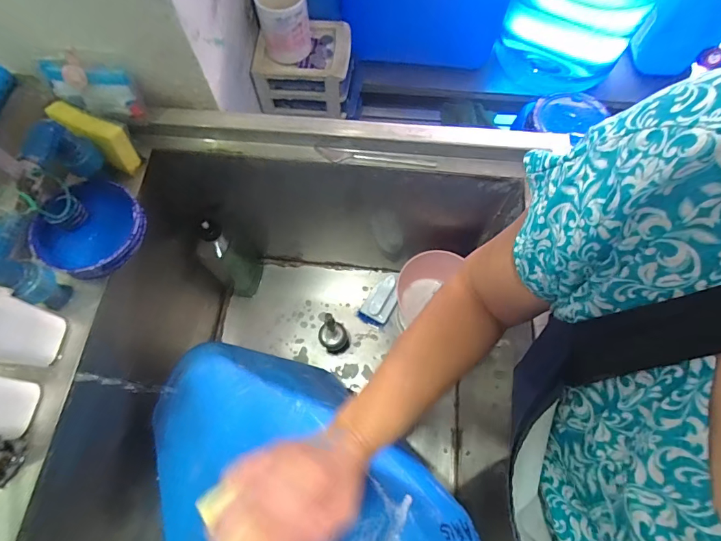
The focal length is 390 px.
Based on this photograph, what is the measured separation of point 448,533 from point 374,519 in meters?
0.10

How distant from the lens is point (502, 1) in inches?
39.75

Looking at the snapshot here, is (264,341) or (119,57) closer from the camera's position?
(119,57)

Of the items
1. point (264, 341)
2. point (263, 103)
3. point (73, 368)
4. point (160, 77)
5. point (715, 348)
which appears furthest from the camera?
point (264, 341)

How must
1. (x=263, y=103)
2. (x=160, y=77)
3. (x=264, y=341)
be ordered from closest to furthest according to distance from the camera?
(x=160, y=77)
(x=263, y=103)
(x=264, y=341)

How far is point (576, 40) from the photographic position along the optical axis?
36.21 inches

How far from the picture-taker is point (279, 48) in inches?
26.23

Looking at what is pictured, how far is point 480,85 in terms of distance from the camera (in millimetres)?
873

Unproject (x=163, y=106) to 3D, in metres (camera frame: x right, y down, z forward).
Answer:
(-0.277, -0.230, 0.552)

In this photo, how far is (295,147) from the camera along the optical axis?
541 millimetres

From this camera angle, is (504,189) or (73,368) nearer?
(73,368)

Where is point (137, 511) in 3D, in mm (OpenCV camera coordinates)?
(-405, 438, 713)

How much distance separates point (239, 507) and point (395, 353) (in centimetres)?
18.8

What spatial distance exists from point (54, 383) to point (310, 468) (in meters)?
0.32

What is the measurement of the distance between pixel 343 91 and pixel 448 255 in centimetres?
34.9

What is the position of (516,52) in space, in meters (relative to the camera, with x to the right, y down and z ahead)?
(0.357, -0.499, 0.900)

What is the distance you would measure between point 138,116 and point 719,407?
62.9 centimetres

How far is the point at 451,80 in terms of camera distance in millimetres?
870

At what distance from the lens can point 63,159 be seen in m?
0.47

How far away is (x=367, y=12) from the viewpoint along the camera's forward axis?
102.7cm

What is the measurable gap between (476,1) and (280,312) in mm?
930

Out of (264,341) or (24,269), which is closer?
(24,269)

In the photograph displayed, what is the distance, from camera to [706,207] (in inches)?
6.91
